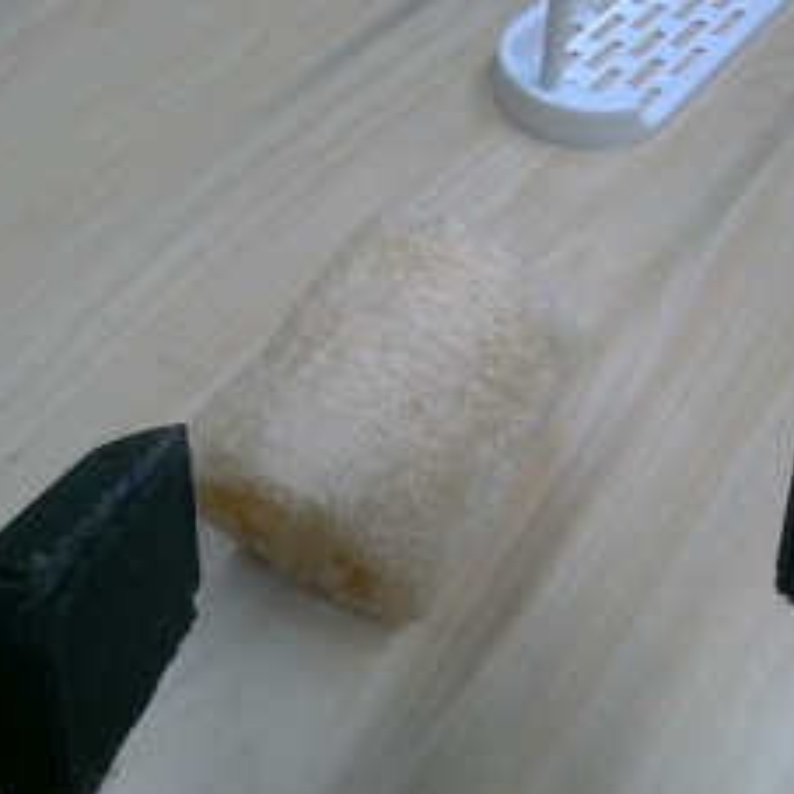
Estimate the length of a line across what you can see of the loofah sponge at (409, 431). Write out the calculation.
True span ≈ 5.8 cm
Edge pixels: (280, 327), (498, 503)
Apparent span = sqrt((498 - 280)^2 + (503 - 327)^2) = 280 px
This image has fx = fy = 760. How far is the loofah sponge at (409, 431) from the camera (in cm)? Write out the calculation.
Distance from the camera = focal length * true span / apparent span = 760 * 5.8 / 280 = 15.7 cm
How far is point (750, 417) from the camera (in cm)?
20.7
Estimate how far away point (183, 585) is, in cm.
9.0
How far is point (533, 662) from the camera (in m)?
0.175
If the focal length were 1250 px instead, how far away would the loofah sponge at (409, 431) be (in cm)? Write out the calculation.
Distance from the camera = focal length * true span / apparent span = 1250 * 5.8 / 280 = 25.9 cm
